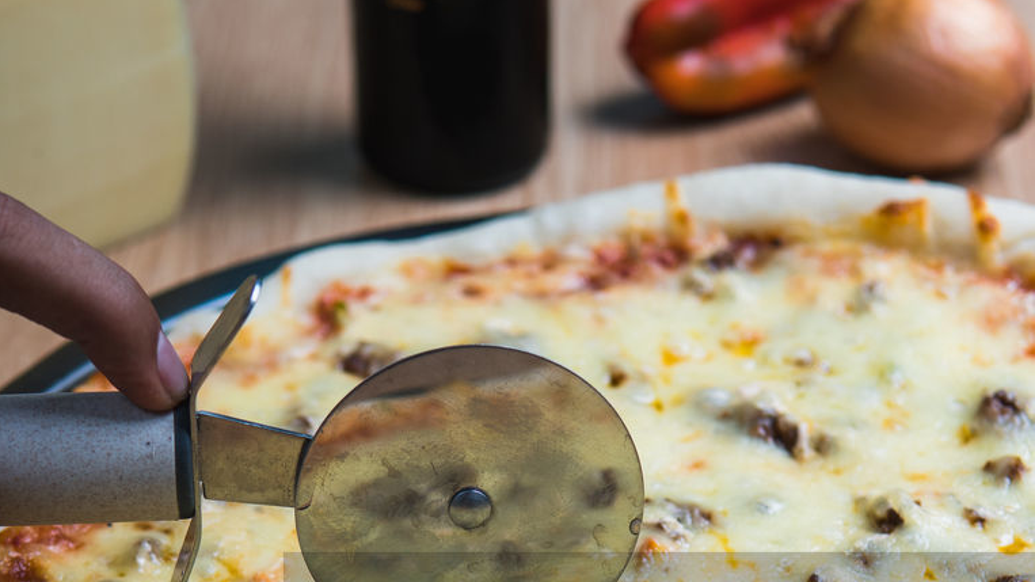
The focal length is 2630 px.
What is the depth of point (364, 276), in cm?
72.3
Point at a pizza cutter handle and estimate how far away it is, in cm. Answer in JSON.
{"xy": [68, 456], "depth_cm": 58.0}
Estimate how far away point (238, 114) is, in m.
0.909
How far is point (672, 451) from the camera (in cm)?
66.3
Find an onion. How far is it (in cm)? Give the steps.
Pixel: (924, 71)
Opposite edges: (818, 106), (1024, 38)
Size in pixels = √((1024 − 818)² + (106 − 38)²) = 217 px
Physical size ≈ 6.6 cm
Distance from the camera = focal length × physical size ÷ size in pixels = 2630 × 6.6 ÷ 217 = 80.0 cm
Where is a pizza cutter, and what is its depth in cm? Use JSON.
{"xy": [356, 486], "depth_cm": 58.9}
